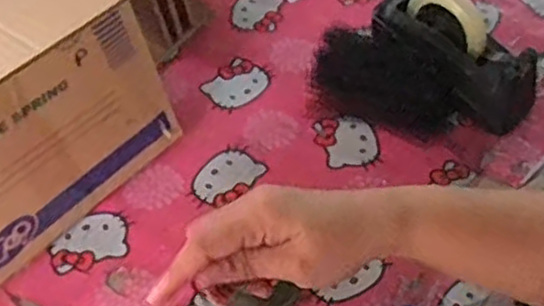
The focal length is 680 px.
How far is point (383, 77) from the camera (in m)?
0.78
